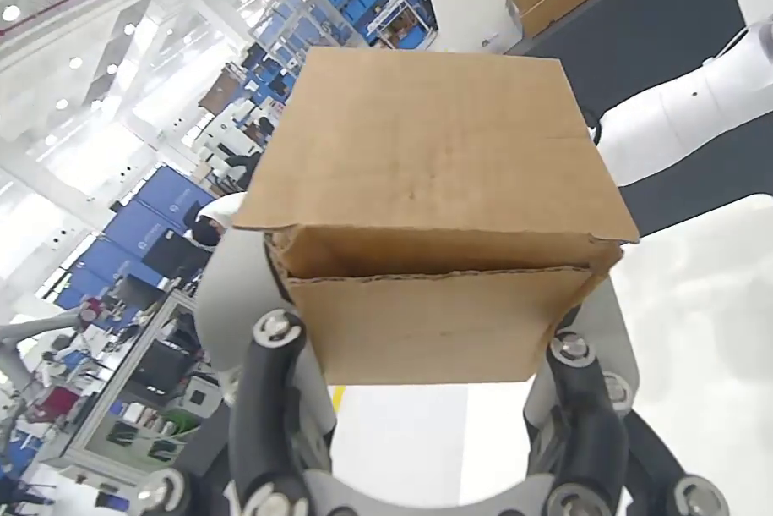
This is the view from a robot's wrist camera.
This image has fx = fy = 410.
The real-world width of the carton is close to 8.3 cm.
